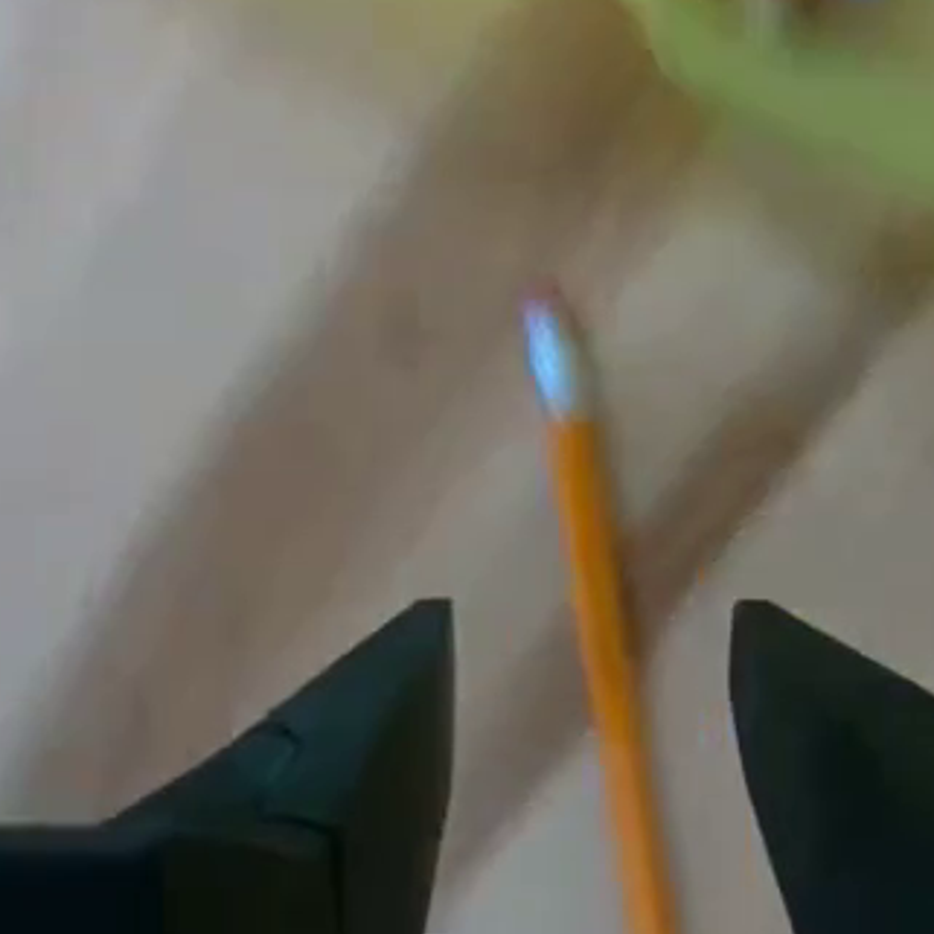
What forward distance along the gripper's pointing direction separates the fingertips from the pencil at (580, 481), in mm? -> About 53 millimetres.
